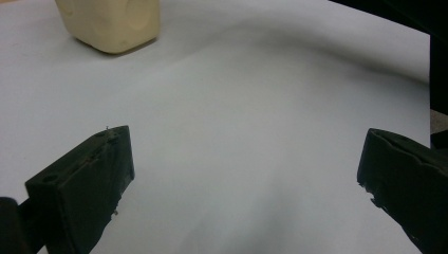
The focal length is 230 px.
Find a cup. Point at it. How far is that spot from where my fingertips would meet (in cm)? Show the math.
Where the fingertips would meet: pixel (244, 140), depth ≈ 11.2 cm
Cup: pixel (113, 24), depth ≈ 21.7 cm
Forward = object depth - fingertip depth = 21.7 - 11.2 = 10.5 cm
Right of the fingertips ≈ -11.5 cm
Down from the fingertips ≈ -10.4 cm
Total distance = √(forward² + right² + down²) = √(10.5² + (-11.5)² + (-10.4)²) = 18.7 cm
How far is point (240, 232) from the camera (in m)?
0.135
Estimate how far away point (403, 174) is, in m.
0.068
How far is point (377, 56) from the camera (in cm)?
34.1
